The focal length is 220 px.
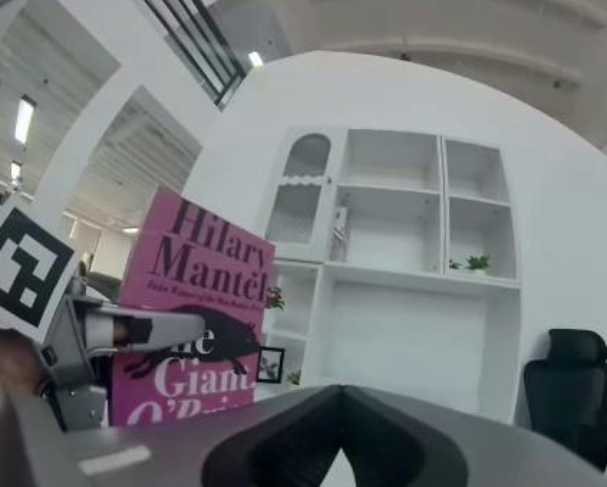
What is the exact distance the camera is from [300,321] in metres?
0.911

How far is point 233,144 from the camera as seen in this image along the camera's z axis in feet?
5.704

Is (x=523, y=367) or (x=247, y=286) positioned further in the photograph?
(x=523, y=367)

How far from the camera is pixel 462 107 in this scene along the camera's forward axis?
3.759ft

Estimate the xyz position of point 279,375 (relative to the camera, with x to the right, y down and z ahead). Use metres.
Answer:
(-0.120, 0.554, 0.820)

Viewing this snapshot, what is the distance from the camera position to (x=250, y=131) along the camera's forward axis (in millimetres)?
1726

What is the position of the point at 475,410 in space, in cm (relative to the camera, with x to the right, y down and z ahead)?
(68.6, 66.2, 54.1)

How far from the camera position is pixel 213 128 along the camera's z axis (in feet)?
6.579

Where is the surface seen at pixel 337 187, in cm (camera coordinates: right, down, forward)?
(12.9, -21.8, 83.2)

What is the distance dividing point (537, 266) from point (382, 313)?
77.9 cm

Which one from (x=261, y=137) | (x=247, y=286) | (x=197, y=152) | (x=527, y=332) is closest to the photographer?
(x=247, y=286)

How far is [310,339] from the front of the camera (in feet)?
2.092

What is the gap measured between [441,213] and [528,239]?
57.1cm

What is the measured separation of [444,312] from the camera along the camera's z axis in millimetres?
748

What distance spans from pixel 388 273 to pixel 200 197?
4.867ft

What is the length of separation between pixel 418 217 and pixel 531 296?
0.635 metres

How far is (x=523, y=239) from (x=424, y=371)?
0.785 metres

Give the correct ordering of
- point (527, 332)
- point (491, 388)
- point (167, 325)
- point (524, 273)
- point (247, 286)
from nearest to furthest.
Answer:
point (167, 325)
point (247, 286)
point (491, 388)
point (527, 332)
point (524, 273)

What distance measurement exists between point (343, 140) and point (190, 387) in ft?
3.166

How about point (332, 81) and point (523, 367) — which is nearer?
point (523, 367)

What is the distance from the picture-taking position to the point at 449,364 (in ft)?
2.166

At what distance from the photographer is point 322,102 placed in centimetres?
157.2

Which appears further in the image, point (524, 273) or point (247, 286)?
point (524, 273)
